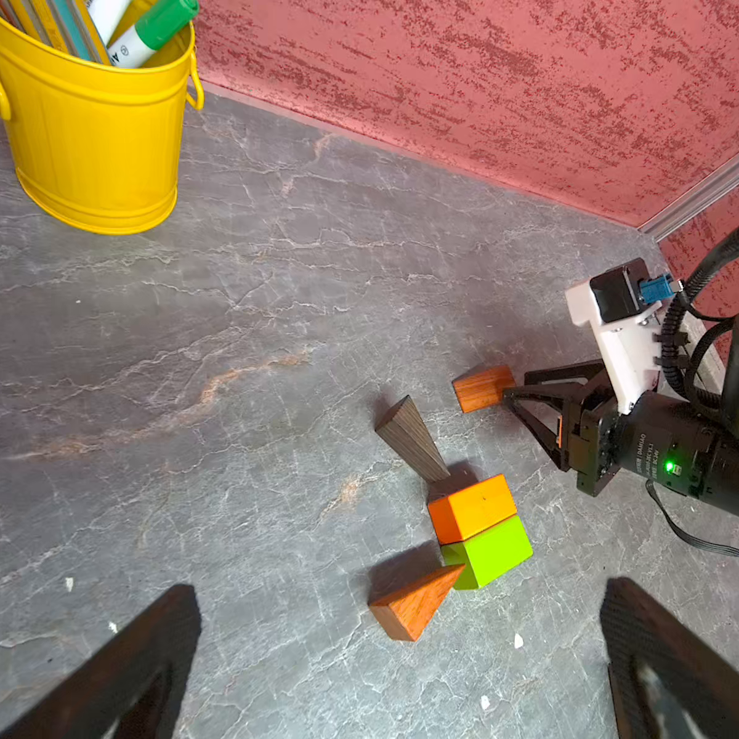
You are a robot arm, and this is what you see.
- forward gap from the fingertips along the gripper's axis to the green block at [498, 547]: 15.2 centimetres
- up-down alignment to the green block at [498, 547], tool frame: down by 15.9 centimetres
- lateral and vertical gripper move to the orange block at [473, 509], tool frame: right by 5.3 centimetres; down by 13.7 centimetres
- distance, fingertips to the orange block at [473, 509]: 22.1 centimetres
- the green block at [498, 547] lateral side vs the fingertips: right
